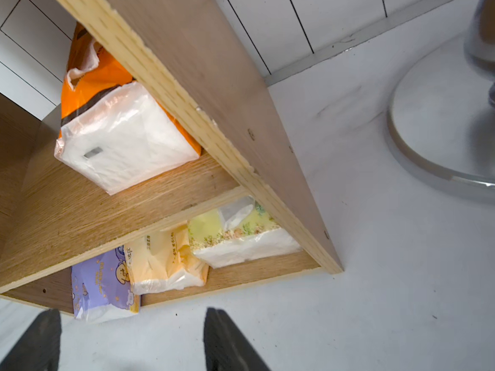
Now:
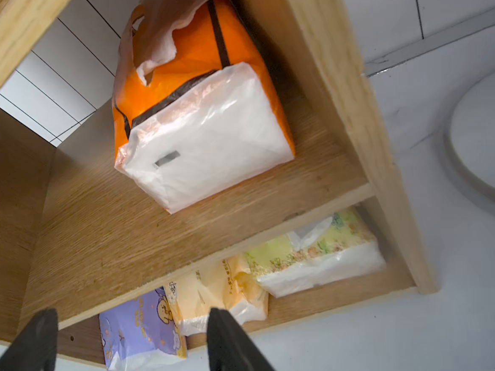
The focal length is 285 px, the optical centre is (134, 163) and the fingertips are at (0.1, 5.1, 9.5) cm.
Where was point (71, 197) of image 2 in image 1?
[45, 171]
